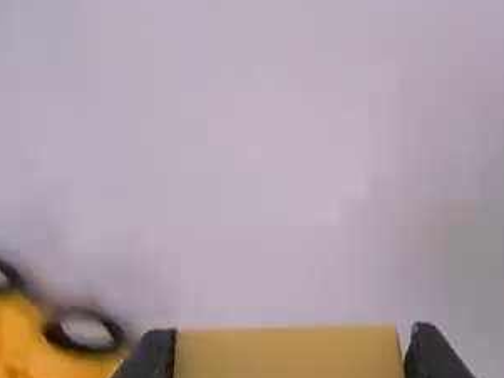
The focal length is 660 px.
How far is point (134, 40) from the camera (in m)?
0.23
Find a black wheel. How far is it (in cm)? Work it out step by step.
Pixel: (74, 328)
Edges: (42, 331), (123, 331)
Span in the image = 123 - 42 = 81 px
Actual span: about 2.8 cm
Depth = focal length * actual span / span in the image = 660 * 2.8 / 81 = 22.8 cm
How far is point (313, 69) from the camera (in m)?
0.21
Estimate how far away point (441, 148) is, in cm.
20.1
